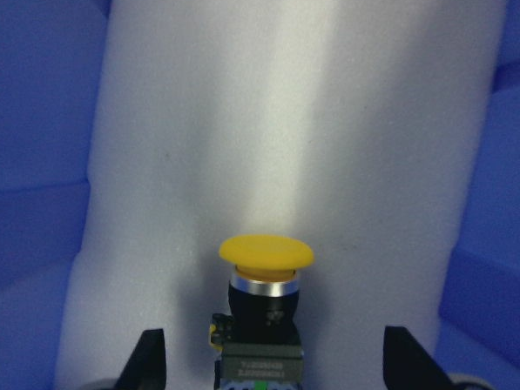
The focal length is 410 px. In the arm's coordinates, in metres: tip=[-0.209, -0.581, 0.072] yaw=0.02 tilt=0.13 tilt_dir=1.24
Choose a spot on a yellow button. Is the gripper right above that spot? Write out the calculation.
Yellow button: pixel (261, 257)
Going straight down, the gripper lands at: (272, 340)
Offset right in the picture ≈ -0.002 m
Offset up in the picture ≈ 0.032 m
Picture right, in the arm's axes = (cos(yaw), sin(yaw)) = (cos(0.02), sin(0.02)) = (1.000, 0.020)
Picture up, in the arm's axes = (-sin(yaw), cos(yaw)) = (-0.020, 1.000)
Move = offset right · picture right + offset up · picture up = -0.002 · (1.000, 0.020) + 0.032 · (-0.020, 1.000) = (-0.003, 0.032) m
Target = tip + move = (-0.209, -0.581) + (-0.003, 0.032) = (-0.212, -0.549) m
Distance to move = √((-0.003)² + 0.032²) = 0.032 m
Lined up (within 0.02 m)? 0.032 ≥ 0.02, so no
